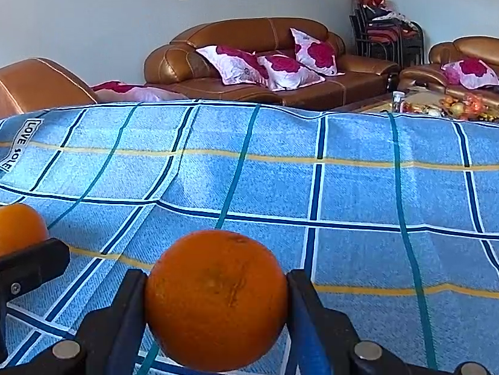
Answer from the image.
For a two-finger grasp, how wide is the fruit seen at (217, 296)? No need to be exact. around 4 cm
Which sits in front relative to the camera, the fruit seen at (217, 296) or the blue cloth seen at (431, 261)? the fruit
